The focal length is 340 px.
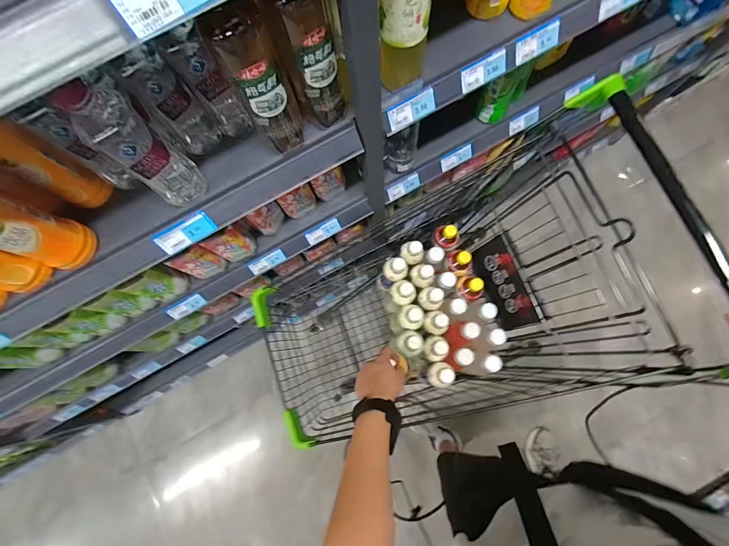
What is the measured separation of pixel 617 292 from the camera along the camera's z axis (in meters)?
0.606

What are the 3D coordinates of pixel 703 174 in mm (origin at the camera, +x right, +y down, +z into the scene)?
(1490, -433, 1490)

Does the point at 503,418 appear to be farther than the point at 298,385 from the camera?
Yes

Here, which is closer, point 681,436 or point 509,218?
point 509,218

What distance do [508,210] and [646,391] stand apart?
1284 millimetres

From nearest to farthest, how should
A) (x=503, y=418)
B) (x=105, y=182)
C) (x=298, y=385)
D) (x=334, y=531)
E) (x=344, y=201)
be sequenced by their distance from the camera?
(x=334, y=531) < (x=105, y=182) < (x=344, y=201) < (x=298, y=385) < (x=503, y=418)

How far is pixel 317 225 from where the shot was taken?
754 millimetres

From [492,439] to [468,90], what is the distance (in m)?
1.278

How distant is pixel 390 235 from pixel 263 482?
3.862 ft

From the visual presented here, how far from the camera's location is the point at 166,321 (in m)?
0.777

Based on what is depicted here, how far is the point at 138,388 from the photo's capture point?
4.236ft

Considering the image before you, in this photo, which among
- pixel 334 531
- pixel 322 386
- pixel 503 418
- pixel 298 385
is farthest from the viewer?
pixel 503 418

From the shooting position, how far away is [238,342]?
138.4 centimetres

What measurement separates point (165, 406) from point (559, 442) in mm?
1603

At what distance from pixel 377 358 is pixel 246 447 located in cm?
116.0

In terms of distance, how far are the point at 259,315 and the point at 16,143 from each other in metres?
0.490

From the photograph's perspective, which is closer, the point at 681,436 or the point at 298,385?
the point at 298,385

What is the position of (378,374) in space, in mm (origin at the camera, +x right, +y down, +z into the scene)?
(24, 179, 599)

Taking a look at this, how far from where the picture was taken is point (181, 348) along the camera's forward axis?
1014 mm

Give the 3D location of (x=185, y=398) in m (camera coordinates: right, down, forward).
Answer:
(-0.782, 0.550, 1.481)

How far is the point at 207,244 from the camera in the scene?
0.603m

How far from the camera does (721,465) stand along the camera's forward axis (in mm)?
1324

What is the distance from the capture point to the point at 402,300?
84.2cm
